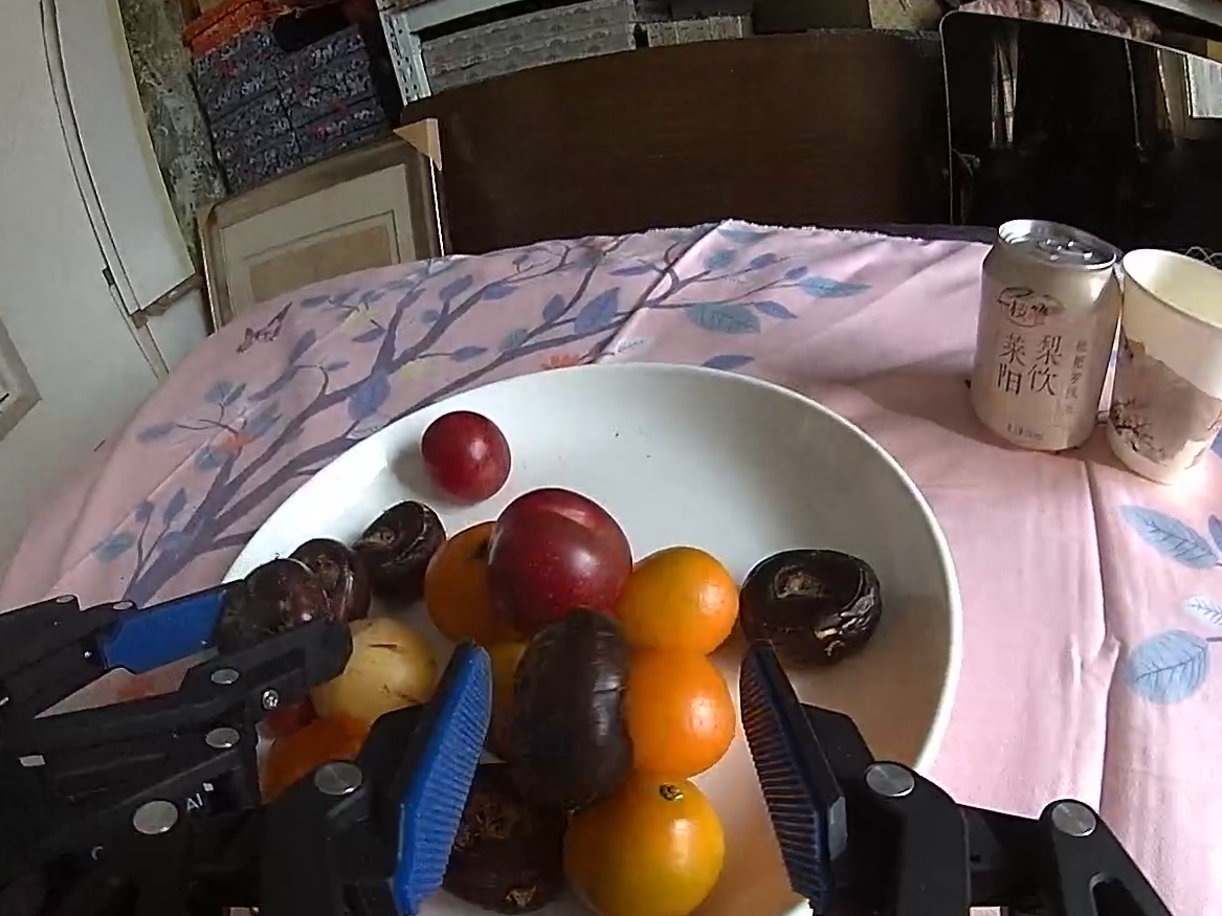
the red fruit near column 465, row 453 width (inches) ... 1.6
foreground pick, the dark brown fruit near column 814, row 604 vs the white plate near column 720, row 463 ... dark brown fruit
